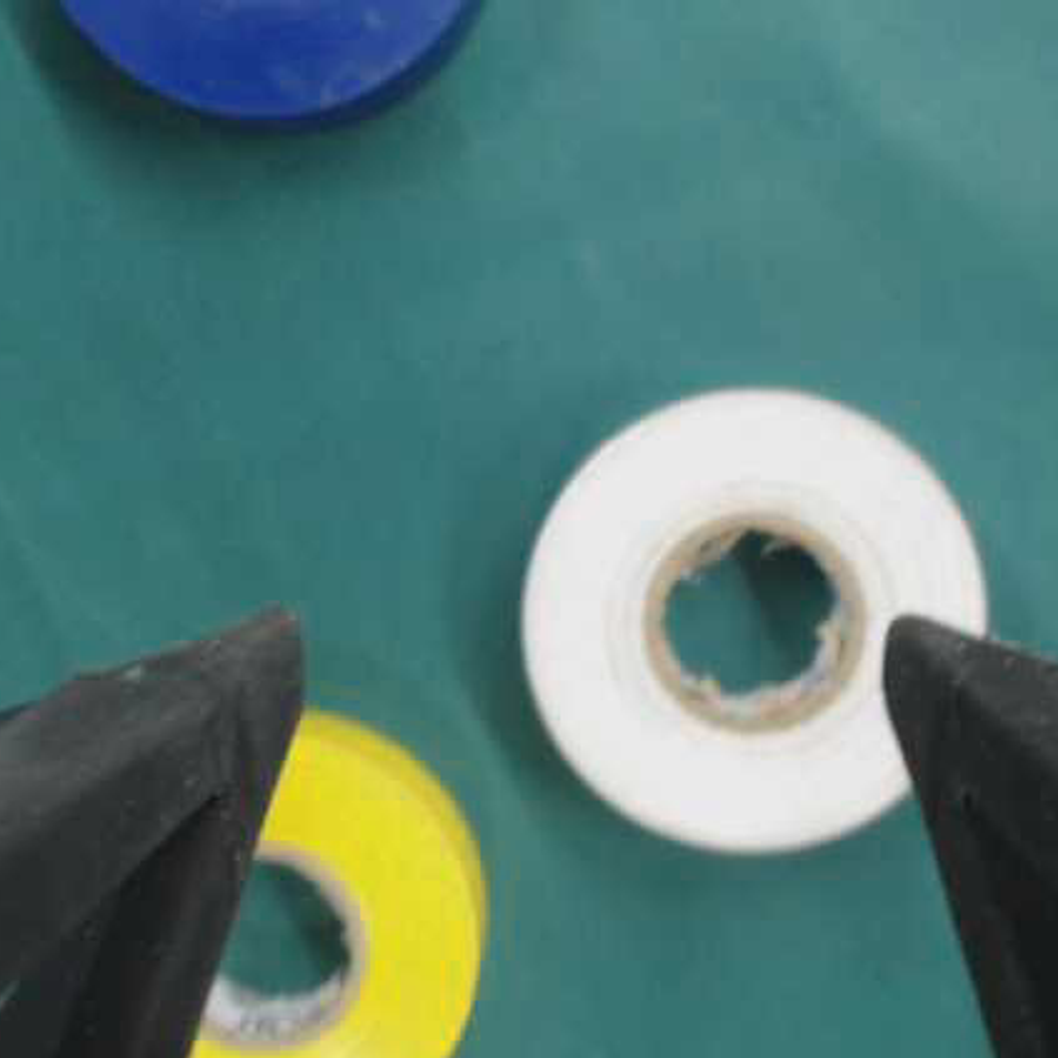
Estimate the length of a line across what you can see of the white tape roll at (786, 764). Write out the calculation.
Physical size: about 7.9 cm
Edges: (644, 823), (845, 408)
Size in pixels = sqrt((845 - 644)^2 + (823 - 408)^2) = 461 px
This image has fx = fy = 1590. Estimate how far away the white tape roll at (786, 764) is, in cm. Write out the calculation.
Depth = focal length * physical size / size in pixels = 1590 * 7.9 / 461 = 27.2 cm
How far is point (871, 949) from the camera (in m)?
0.29
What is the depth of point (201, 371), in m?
0.29
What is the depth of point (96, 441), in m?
0.29
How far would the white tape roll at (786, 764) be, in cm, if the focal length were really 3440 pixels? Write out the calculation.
Depth = focal length * physical size / size in pixels = 3440 * 7.9 / 461 = 59.0 cm
